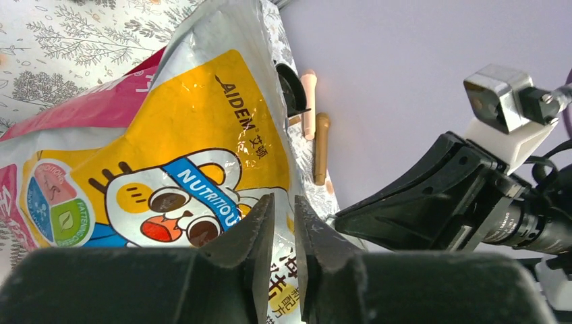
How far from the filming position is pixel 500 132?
0.709 ft

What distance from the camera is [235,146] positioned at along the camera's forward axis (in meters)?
0.17

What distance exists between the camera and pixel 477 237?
0.719 feet

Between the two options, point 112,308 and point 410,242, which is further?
point 410,242

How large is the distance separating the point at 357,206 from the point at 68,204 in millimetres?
206

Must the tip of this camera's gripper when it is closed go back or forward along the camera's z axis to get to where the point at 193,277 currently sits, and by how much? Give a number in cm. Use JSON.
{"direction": "back", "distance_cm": 11.3}

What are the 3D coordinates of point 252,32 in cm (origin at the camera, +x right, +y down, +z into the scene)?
(-1.7, -6.6, 14.3)

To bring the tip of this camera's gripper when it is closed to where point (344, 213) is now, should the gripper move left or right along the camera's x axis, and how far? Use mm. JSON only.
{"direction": "right", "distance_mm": 51}

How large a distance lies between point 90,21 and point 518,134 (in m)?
0.50

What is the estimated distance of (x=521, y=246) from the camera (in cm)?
24.2

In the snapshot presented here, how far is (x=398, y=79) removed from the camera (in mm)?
762

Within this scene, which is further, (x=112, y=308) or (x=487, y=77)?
(x=487, y=77)

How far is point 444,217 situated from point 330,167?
657mm

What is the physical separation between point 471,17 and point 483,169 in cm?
64.7

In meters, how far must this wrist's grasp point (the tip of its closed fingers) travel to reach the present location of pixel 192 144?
0.06

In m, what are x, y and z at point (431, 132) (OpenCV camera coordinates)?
(0.365, -0.082, 0.731)

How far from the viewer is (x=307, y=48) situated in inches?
35.26

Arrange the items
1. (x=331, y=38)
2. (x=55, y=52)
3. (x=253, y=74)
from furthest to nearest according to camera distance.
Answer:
(x=331, y=38) > (x=55, y=52) > (x=253, y=74)

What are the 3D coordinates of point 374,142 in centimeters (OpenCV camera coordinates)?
(24.1, -6.4, 80.9)

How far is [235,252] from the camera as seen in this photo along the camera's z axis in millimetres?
76

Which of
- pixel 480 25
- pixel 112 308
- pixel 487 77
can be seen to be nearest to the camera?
pixel 112 308

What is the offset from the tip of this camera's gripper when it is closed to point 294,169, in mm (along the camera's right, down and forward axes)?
(6, -16, 24)

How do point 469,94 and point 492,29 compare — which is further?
point 492,29

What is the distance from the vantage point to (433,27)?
71.1 cm

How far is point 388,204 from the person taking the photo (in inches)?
9.24

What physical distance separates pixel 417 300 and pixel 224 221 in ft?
0.52

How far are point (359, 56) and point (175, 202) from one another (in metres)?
0.77
